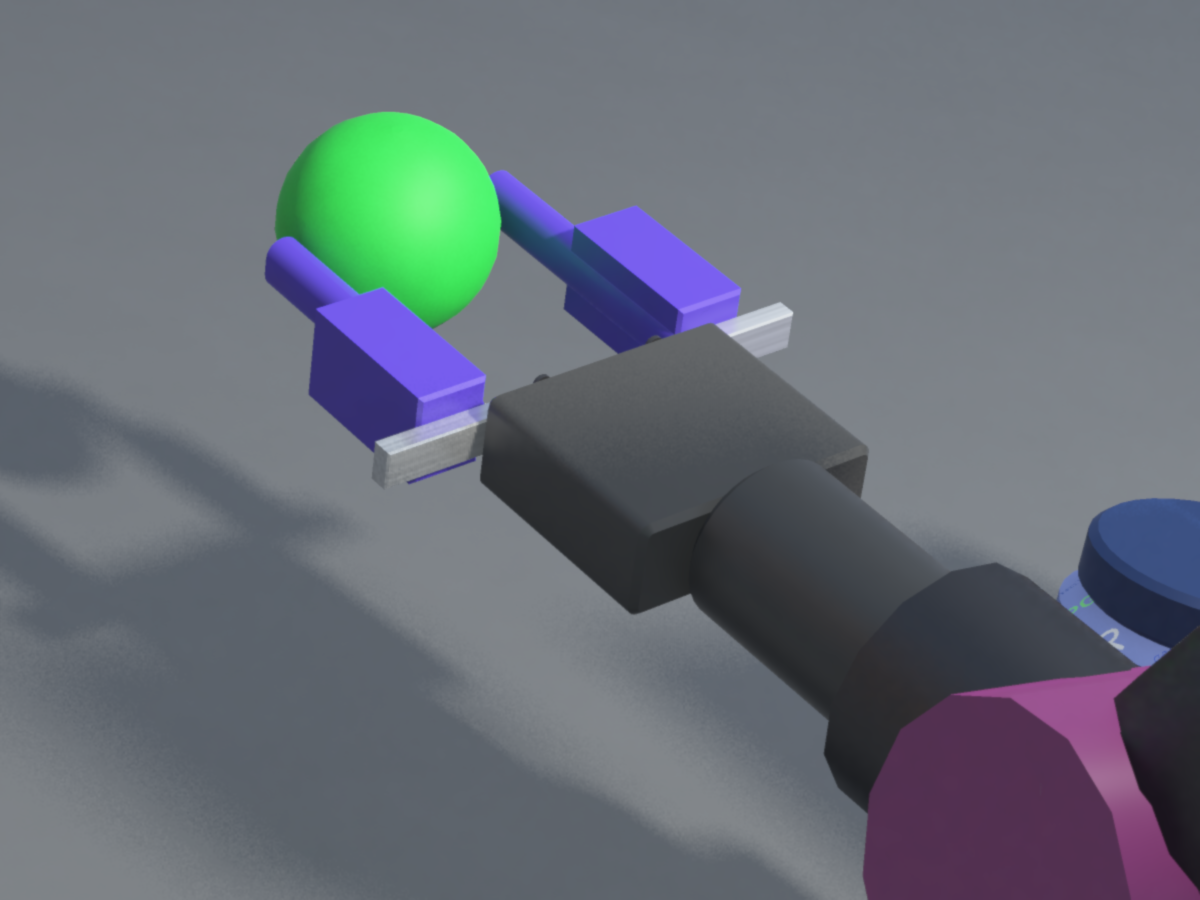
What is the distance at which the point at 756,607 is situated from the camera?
103.2cm

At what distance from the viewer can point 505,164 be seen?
1603mm

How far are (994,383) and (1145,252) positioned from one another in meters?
0.180

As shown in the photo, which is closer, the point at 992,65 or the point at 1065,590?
the point at 1065,590

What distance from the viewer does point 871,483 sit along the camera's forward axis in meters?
1.397

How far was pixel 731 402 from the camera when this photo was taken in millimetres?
1081

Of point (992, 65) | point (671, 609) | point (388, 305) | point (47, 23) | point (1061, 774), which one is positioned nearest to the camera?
point (1061, 774)

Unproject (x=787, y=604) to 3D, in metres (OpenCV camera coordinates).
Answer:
(0.042, 0.035, 1.025)

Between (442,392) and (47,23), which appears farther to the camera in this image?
(47,23)

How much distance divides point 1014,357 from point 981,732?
0.585m

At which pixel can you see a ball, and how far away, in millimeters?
[395,211], 1123 millimeters

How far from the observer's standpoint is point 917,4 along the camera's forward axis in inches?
74.79

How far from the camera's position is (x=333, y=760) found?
115.0cm

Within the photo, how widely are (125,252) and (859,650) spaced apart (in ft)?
1.664

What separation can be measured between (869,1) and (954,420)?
0.463 m

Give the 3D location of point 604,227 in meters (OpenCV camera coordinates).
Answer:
(0.001, -0.055, 1.138)

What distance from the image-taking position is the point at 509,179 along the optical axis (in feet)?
3.813

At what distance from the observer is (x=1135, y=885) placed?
3.026 feet
